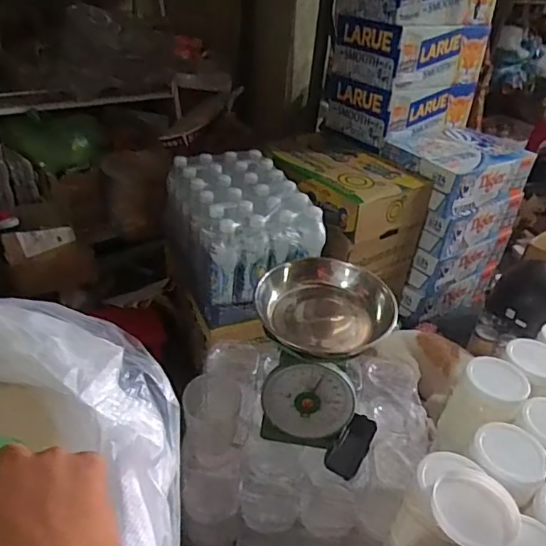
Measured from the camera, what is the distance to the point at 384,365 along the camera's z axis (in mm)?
979

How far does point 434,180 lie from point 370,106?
0.977ft

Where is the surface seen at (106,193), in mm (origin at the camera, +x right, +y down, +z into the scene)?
(-507, -244, 1590)

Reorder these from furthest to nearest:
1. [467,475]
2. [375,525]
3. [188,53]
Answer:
[188,53]
[375,525]
[467,475]

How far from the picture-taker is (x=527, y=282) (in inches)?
50.28

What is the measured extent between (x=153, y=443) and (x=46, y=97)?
1356mm

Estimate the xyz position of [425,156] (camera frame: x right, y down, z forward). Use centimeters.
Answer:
(39.7, -30.5, 135.6)

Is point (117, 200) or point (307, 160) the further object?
point (117, 200)

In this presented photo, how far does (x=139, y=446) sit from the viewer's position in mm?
383

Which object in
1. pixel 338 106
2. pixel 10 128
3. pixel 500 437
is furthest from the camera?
pixel 338 106

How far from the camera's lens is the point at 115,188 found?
1541 mm

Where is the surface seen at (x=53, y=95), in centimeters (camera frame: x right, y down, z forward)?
(-62.1, -50.2, 147.4)

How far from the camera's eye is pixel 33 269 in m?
1.298

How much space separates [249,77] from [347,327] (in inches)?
57.20

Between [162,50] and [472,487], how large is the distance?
1.461 meters

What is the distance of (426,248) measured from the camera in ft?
4.659

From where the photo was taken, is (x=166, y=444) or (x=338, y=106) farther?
(x=338, y=106)

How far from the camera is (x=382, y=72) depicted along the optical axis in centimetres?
137.8

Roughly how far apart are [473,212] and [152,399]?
1195mm

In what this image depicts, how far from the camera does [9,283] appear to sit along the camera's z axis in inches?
49.82

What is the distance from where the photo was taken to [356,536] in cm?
87.0

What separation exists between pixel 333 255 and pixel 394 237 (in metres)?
0.197

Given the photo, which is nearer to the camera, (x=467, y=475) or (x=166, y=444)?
(x=166, y=444)
